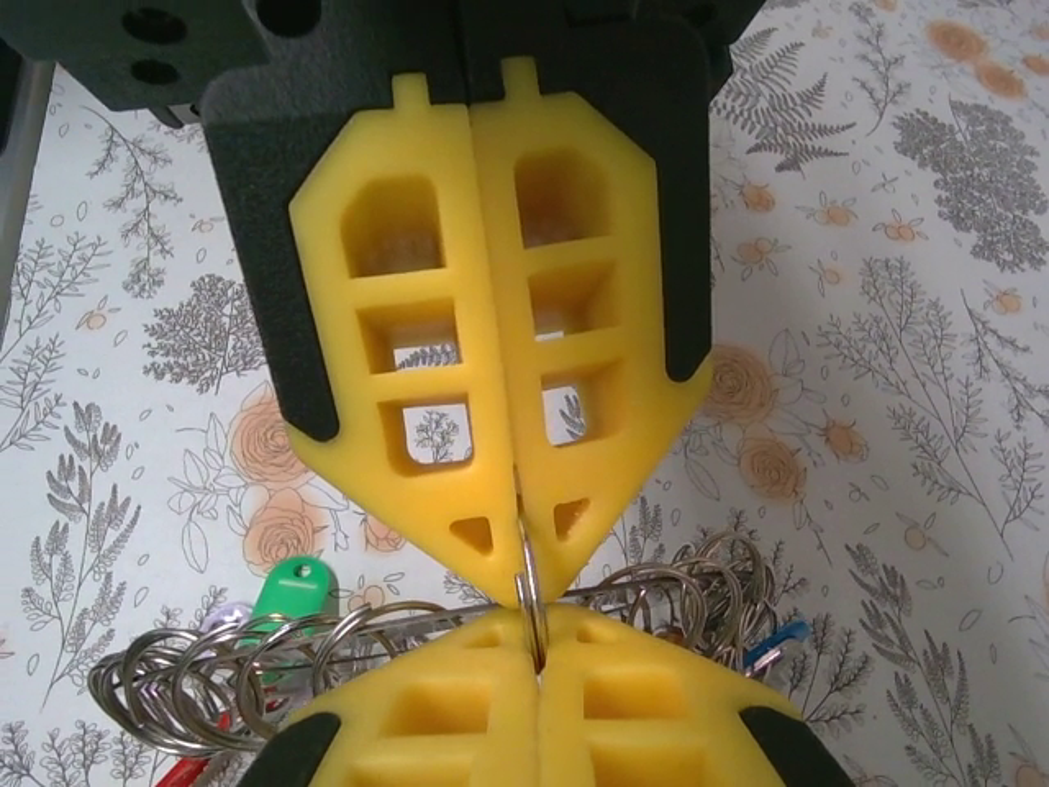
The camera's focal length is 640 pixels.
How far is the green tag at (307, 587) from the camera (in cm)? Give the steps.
True span: about 2.6 cm
Edge pixels: (263, 587), (338, 587)
Apparent span = 338 - 263 = 75 px
Depth = focal length * true span / apparent span = 640 * 2.6 / 75 = 22.2 cm
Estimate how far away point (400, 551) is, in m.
0.243
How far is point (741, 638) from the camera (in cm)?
22.7
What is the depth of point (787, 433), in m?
0.280
